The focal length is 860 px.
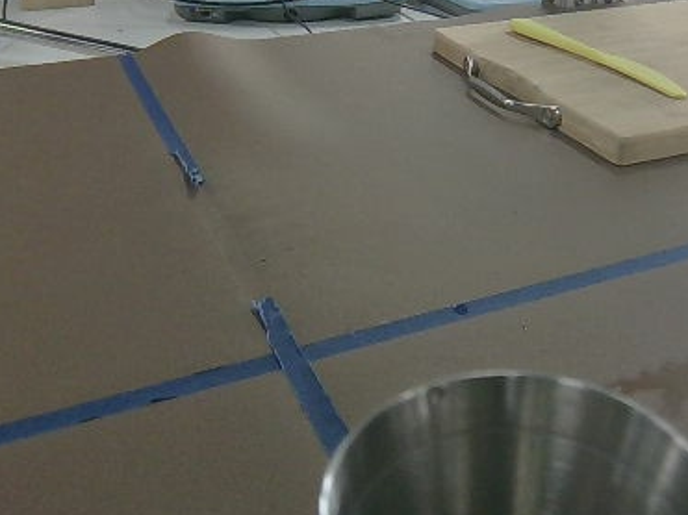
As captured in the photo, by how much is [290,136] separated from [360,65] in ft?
0.45

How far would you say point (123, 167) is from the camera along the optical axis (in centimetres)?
47.2

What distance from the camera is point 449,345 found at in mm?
325

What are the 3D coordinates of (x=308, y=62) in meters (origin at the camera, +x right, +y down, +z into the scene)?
(-0.026, -0.143, 0.626)

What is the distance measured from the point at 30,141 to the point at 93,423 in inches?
10.30

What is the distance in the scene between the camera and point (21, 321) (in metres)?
0.35

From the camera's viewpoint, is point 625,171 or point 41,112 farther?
point 41,112

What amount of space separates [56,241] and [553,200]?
0.24m

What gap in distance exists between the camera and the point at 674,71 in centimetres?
54.1

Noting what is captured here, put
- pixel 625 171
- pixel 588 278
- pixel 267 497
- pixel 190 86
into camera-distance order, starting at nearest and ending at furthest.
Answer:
pixel 267 497
pixel 588 278
pixel 625 171
pixel 190 86

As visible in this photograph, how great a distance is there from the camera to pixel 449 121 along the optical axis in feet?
1.70

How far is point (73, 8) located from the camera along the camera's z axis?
1.17 meters

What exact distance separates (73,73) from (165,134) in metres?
0.14

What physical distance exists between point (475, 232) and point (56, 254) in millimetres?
187

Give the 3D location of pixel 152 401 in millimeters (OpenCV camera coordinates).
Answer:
(-64, 49, 305)

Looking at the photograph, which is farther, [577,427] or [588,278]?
[588,278]

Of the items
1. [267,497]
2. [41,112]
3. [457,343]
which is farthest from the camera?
[41,112]

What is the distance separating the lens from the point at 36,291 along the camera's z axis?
1.211ft

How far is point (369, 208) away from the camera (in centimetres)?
42.3

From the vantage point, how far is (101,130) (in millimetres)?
520

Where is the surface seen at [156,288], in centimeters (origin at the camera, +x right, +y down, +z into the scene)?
(-7.7, 1.2, 36.8)

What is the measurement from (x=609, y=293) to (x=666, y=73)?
0.25 m

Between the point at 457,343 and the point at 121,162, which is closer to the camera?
the point at 457,343
